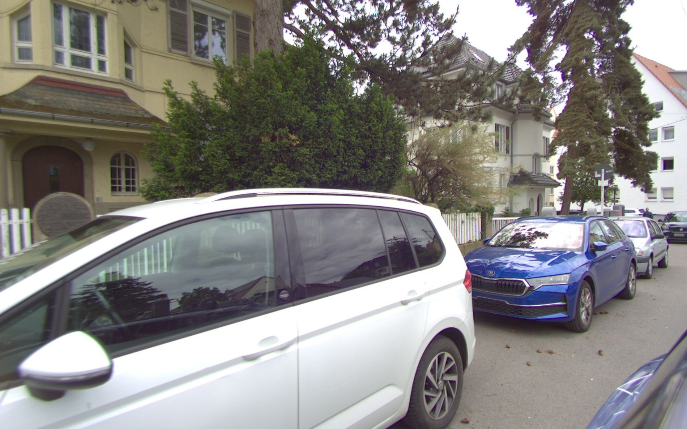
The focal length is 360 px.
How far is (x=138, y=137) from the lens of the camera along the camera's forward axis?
866 cm

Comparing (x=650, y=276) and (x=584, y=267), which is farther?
(x=650, y=276)

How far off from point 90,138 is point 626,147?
92.3ft

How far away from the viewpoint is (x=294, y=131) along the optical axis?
19.0 ft

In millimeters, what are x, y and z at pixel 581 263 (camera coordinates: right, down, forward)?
(3055, 609, 4652)

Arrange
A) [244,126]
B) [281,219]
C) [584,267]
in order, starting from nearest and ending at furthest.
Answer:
[281,219] → [584,267] → [244,126]

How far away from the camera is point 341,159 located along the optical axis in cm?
658

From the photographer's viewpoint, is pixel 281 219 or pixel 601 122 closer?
pixel 281 219

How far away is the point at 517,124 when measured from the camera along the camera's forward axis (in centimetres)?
2491

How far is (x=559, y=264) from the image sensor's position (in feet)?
15.1

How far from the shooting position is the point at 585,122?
19.6 m

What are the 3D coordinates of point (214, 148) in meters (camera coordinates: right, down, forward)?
(-2.09, -1.02, 5.78)

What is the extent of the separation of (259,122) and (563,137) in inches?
807

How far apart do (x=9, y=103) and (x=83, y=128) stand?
1250 mm

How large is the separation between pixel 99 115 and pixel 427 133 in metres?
8.05

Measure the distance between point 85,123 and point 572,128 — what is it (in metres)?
22.1

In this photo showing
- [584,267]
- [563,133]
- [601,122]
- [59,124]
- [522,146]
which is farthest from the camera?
[522,146]

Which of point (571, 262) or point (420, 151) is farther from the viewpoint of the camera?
point (420, 151)

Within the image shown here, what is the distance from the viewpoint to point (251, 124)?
560 cm

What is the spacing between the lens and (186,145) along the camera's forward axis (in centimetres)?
587

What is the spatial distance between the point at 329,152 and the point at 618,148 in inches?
977

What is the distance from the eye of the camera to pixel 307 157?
616 cm

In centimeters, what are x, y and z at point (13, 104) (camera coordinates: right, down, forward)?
(-666, -215, 716)
